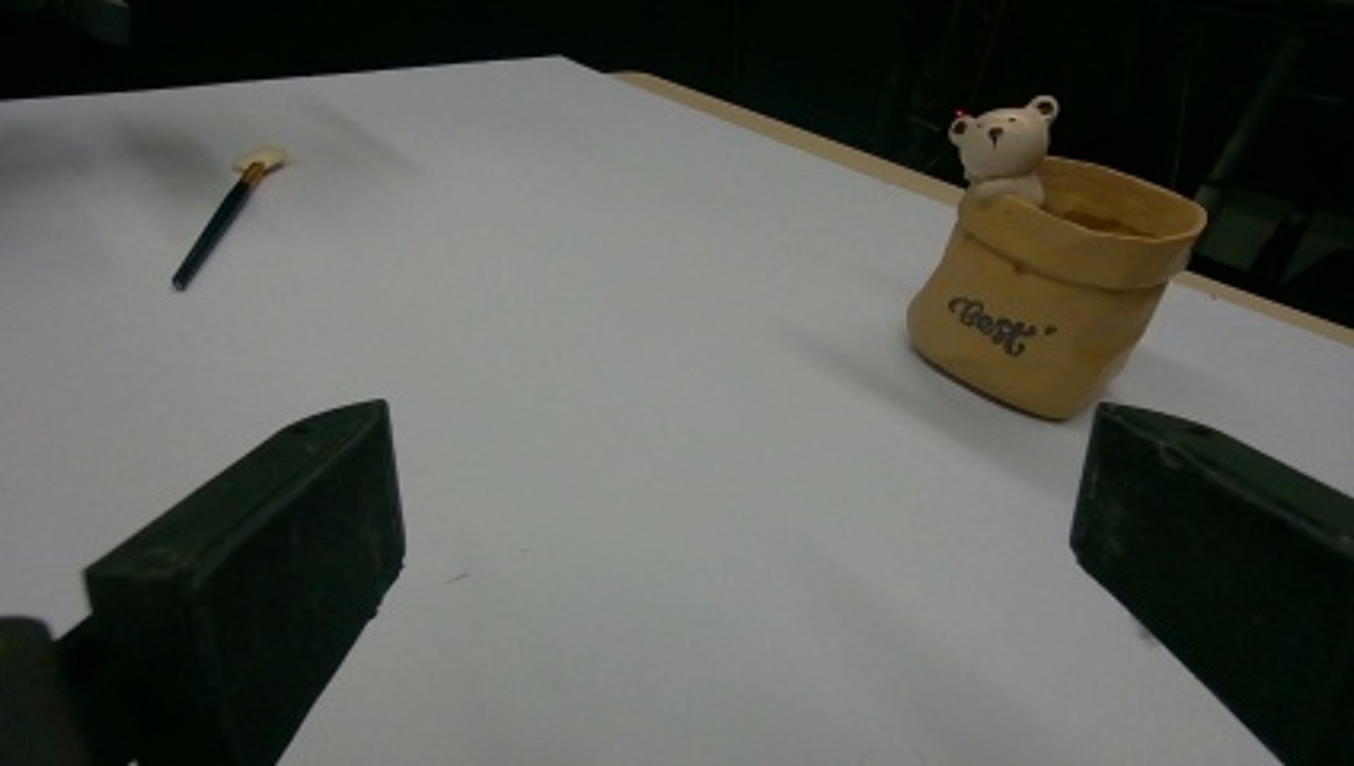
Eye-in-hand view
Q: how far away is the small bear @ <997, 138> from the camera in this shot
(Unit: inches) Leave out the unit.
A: 9.1
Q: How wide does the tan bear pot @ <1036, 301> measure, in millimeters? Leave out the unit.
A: 73
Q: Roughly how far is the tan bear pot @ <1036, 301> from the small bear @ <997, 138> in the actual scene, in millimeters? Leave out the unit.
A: 57
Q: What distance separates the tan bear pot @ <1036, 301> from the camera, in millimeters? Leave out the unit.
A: 240
